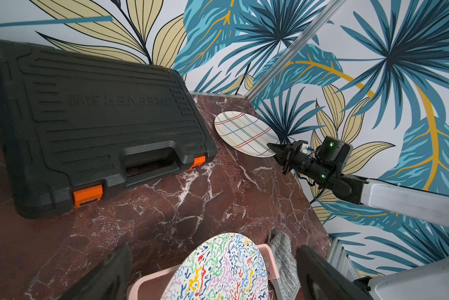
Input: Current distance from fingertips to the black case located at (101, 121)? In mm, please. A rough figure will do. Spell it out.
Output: Three hundred nine millimetres.
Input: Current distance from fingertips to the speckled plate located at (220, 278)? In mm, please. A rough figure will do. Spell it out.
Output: Two hundred sixty-three millimetres.
